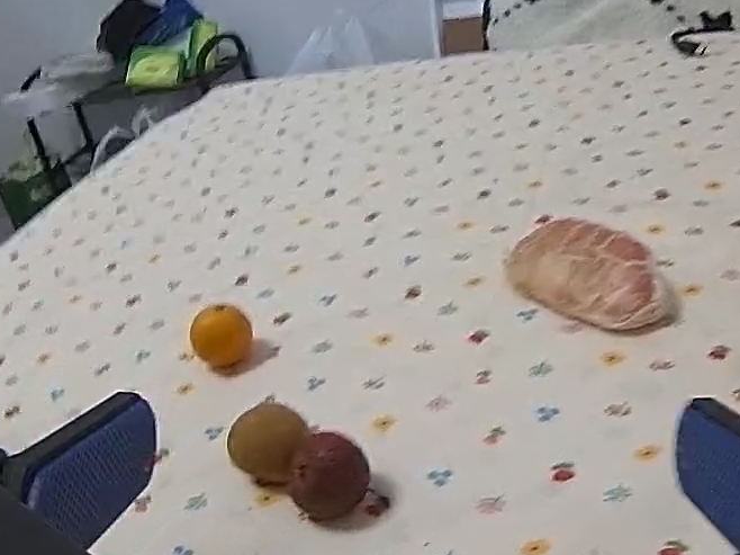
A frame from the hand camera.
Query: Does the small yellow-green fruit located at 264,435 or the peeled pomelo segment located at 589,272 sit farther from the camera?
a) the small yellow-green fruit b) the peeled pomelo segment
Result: b
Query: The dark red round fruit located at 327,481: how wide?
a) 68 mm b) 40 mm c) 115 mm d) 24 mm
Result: d
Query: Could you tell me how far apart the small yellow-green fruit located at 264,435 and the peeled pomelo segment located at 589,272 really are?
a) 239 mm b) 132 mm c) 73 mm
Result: b
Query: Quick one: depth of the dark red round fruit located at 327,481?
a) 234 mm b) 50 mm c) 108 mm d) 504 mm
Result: a
